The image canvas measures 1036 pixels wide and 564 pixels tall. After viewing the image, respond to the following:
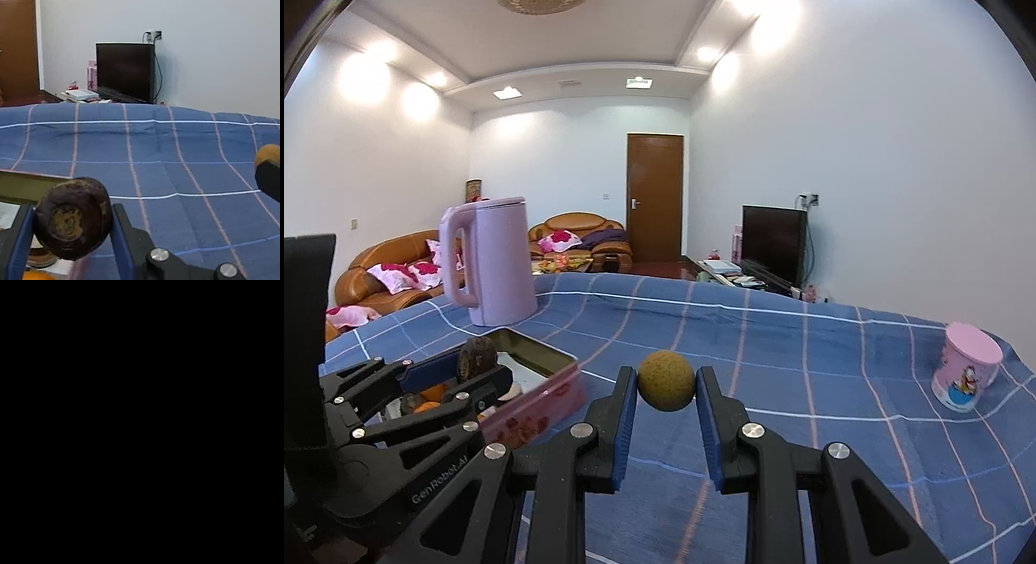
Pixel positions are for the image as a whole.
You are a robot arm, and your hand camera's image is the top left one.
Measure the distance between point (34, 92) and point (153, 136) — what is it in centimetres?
423.7

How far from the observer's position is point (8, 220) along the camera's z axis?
0.213 m

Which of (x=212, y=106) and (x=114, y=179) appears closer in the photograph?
(x=114, y=179)

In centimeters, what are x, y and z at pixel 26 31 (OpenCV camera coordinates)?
(-192.2, -203.4, 358.7)

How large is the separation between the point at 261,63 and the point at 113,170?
45.44 inches

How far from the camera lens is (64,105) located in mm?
434

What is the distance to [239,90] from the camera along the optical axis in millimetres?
1275

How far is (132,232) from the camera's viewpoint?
0.309ft

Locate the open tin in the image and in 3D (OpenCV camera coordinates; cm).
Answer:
(16, 177), at (-13.2, 4.1, 22.8)

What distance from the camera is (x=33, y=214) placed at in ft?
0.340

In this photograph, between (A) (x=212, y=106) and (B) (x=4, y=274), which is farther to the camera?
(A) (x=212, y=106)

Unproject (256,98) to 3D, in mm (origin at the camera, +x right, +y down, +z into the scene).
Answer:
(665, -230, 1196)

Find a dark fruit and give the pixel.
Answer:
(72, 223)

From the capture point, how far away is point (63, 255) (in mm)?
98

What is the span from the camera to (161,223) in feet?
0.807

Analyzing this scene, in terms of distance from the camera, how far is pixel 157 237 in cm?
22.6

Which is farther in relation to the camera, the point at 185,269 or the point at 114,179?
the point at 114,179

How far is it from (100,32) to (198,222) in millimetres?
2411

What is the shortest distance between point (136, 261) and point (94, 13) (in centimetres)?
265.1
